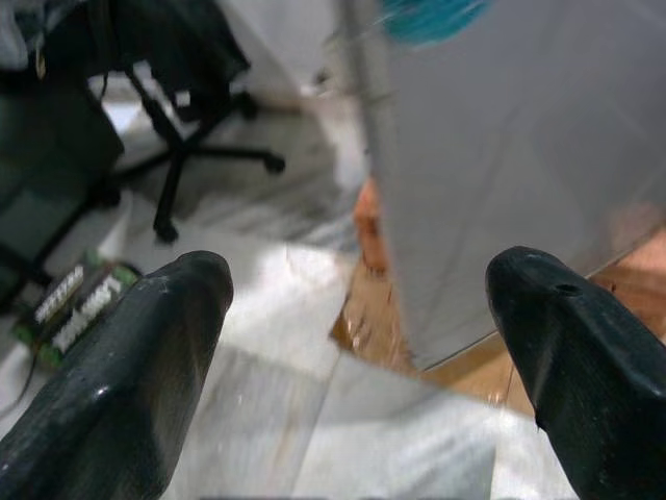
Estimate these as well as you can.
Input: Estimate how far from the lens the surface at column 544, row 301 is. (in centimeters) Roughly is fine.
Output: approximately 8cm
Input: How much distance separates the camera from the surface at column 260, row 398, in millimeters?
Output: approximately 853mm
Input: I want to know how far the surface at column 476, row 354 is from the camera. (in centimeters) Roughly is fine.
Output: approximately 81cm
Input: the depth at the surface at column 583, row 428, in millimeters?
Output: approximately 67mm
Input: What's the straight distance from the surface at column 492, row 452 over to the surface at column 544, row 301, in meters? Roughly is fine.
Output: approximately 0.75m
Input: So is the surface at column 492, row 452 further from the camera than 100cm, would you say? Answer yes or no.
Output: no
